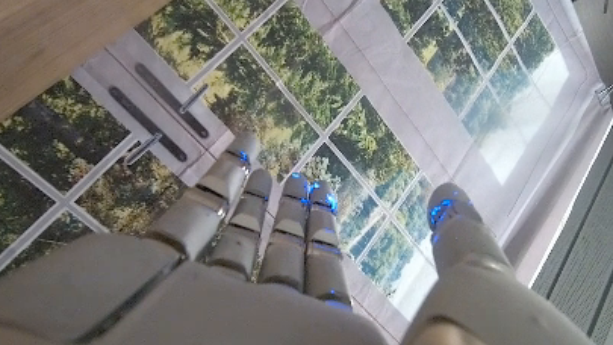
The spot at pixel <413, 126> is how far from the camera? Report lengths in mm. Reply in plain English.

The camera is 682 mm from the spot at pixel <413, 126>.

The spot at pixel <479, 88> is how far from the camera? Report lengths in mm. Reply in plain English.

The camera is 756 mm from the spot at pixel <479, 88>.

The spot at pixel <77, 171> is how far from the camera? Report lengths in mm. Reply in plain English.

The camera is 471 mm from the spot at pixel <77, 171>.

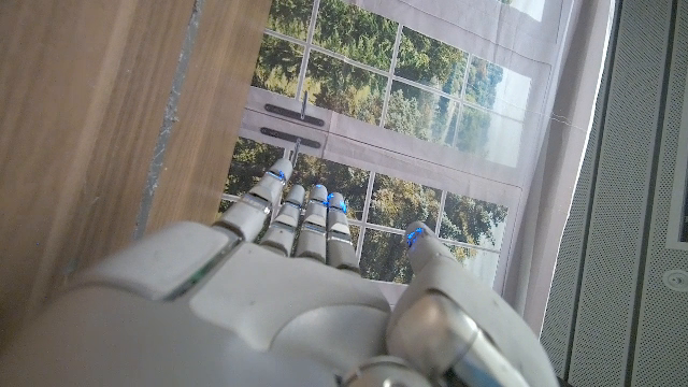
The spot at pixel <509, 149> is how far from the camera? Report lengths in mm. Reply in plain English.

The camera is 640 mm from the spot at pixel <509, 149>.

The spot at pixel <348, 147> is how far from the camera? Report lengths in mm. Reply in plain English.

The camera is 539 mm from the spot at pixel <348, 147>.

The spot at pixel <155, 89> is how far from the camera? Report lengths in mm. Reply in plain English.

The camera is 198 mm from the spot at pixel <155, 89>.

